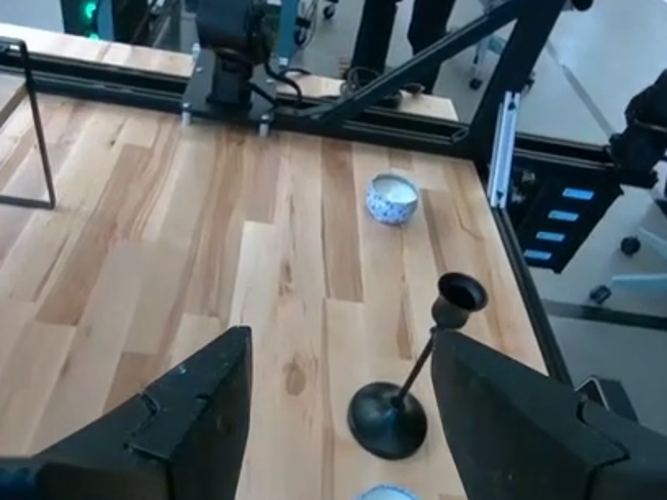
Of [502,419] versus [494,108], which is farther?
[494,108]

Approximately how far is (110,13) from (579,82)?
281.2cm

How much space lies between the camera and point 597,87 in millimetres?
3437

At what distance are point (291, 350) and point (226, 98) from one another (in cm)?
40.4

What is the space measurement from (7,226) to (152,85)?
0.326 meters

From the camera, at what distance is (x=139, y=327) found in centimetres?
47.1

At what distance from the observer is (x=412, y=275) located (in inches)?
23.70

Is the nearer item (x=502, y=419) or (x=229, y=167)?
(x=502, y=419)

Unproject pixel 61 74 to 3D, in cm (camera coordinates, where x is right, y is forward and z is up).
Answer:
(-38.5, 72.8, 24.9)

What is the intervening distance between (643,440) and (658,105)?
863 millimetres

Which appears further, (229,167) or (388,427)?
(229,167)

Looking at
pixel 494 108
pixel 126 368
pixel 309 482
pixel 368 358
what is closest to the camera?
pixel 309 482

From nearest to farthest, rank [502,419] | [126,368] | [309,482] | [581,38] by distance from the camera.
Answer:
[502,419]
[309,482]
[126,368]
[581,38]

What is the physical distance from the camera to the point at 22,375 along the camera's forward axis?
41.2cm

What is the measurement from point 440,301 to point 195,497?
0.951 ft

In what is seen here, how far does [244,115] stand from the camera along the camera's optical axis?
29.17 inches

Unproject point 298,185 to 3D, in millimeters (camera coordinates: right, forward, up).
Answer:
(-46, 681, 82)

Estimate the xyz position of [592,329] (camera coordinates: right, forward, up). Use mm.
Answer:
(930, 1958, -287)

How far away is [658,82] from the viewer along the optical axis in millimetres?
781

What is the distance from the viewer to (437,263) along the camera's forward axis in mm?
625

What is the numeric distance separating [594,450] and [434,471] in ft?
1.334

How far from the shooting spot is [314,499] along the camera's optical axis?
1.292 ft

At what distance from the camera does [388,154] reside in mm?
779
